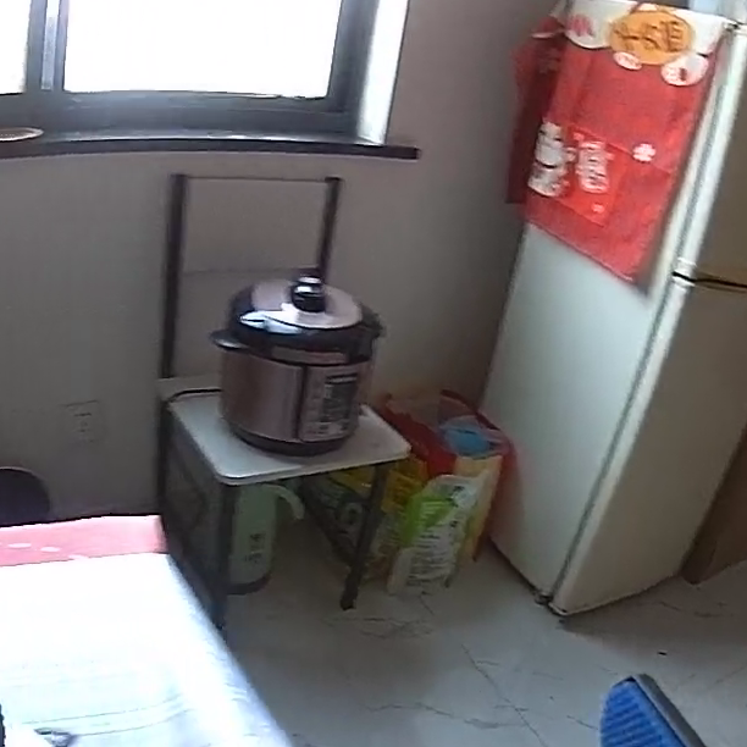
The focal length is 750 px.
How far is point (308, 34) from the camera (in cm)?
145.4
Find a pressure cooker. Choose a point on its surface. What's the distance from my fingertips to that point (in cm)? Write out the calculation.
Where the fingertips would meet: at (304, 676), depth ≈ 13.1 cm
Pressure cooker: at (294, 342), depth ≈ 122.6 cm
Forward = object depth - fingertip depth = 122.6 - 13.1 = 109.5 cm
Right of the fingertips ≈ -1.8 cm
Down from the fingertips ≈ -26.1 cm
Straight-line distance = √(forward² + right² + down²) = √(109.5² + (-1.8)² + (-26.1)²) = 112.6 cm
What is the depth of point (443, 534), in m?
1.647
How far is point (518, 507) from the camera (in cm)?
178.7
